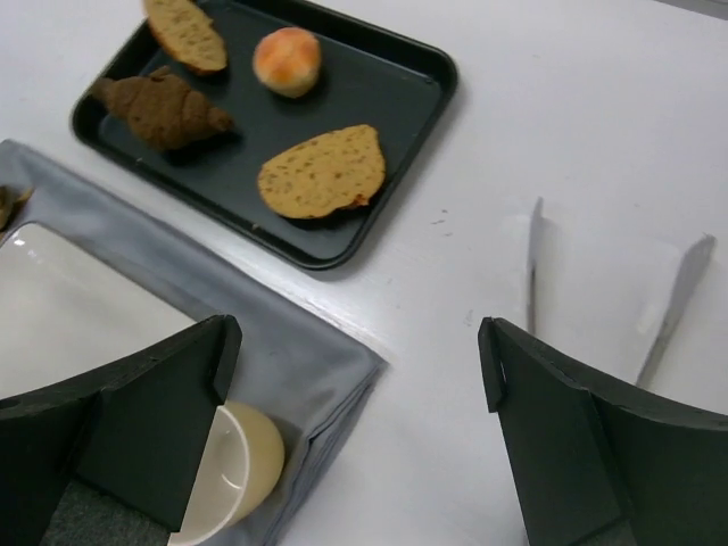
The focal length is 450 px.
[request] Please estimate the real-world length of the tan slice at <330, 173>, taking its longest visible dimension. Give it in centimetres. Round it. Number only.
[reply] 11
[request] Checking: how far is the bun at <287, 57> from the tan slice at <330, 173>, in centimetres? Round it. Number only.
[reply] 12
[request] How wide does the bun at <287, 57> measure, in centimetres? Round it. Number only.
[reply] 6
